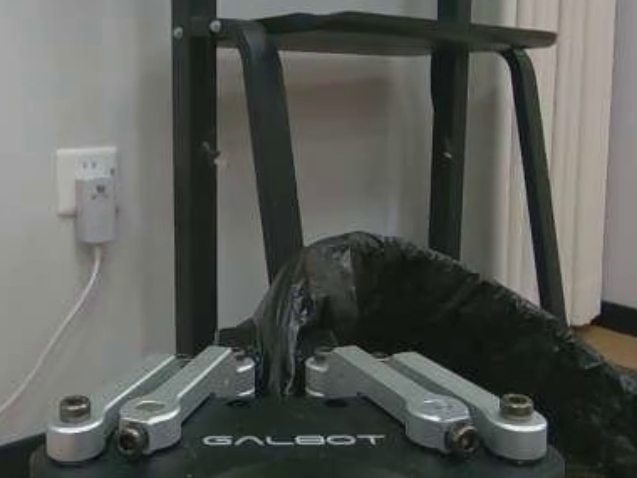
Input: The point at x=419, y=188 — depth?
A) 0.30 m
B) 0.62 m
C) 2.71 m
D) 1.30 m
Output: D
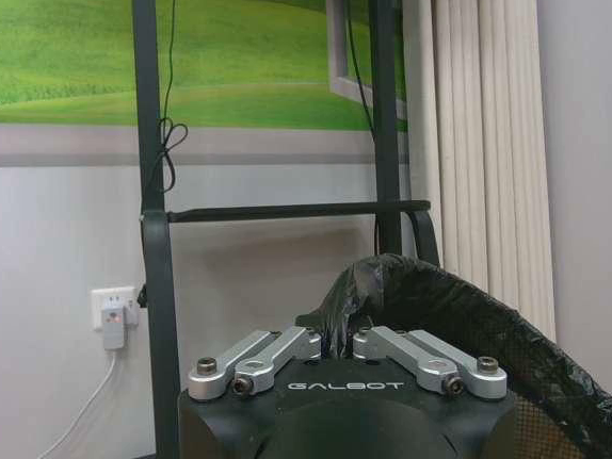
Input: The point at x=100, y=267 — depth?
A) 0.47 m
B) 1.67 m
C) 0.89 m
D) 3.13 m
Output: C
